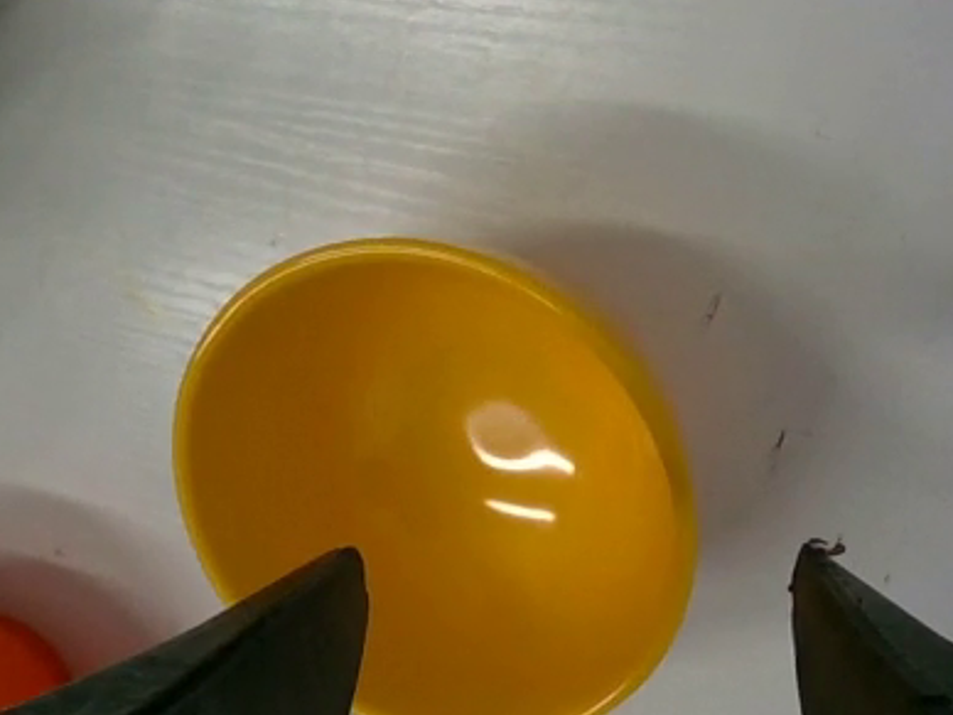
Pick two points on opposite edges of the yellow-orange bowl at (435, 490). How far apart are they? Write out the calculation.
Physical size ≈ 10.9 cm
Opposite edges: (229, 302), (655, 666)
Size in the image = √((655 − 229)² + (666 − 302)²) = 560 px
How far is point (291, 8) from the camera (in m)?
0.214
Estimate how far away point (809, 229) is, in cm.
20.7
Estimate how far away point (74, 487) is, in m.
0.285
